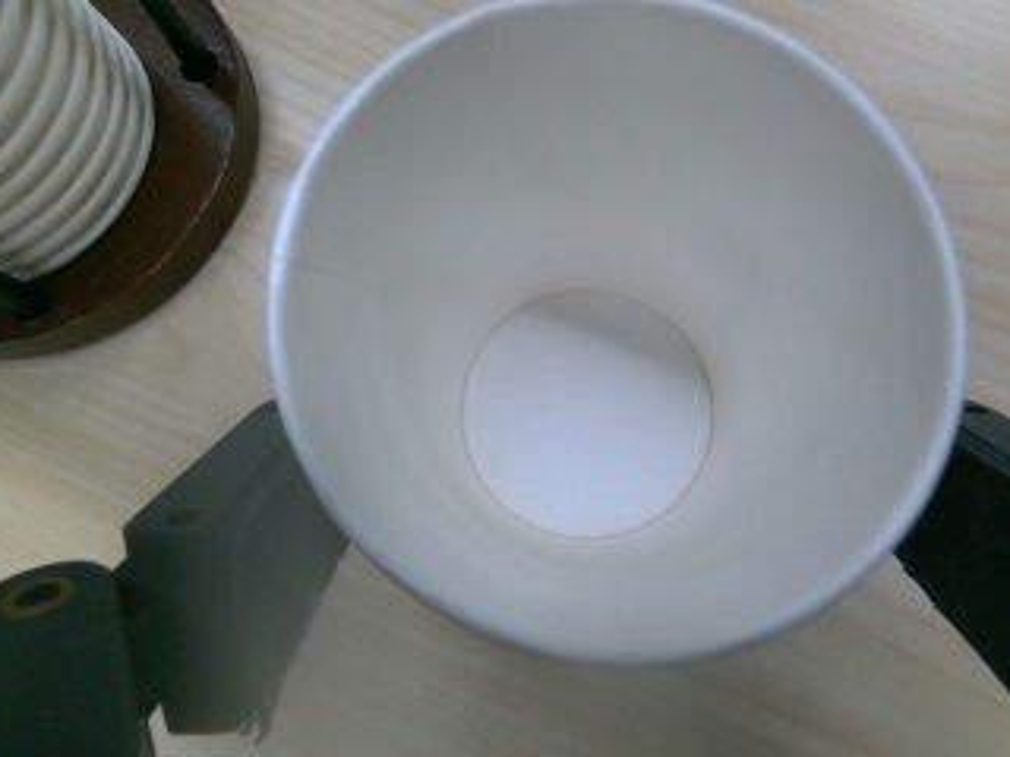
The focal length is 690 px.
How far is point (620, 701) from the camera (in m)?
0.137
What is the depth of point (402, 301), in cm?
9.2
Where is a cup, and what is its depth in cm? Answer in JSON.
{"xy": [620, 313], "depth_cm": 15.1}
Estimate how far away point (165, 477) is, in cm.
14.8
